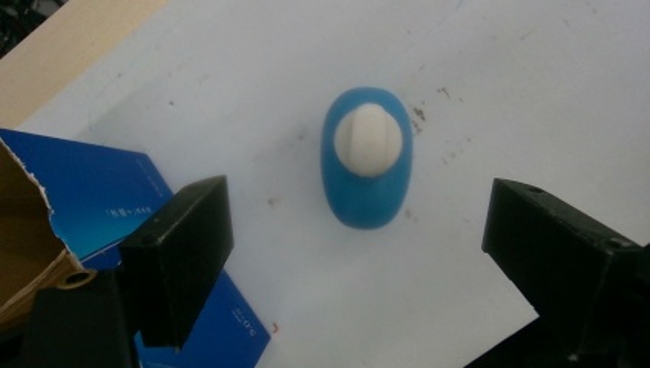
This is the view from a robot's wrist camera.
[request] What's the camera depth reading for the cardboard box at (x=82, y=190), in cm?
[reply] Roughly 24.1 cm.
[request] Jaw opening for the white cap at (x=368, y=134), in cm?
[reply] roughly 3.2 cm
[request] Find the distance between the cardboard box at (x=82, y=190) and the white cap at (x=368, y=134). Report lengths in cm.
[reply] The distance is about 21.8 cm.
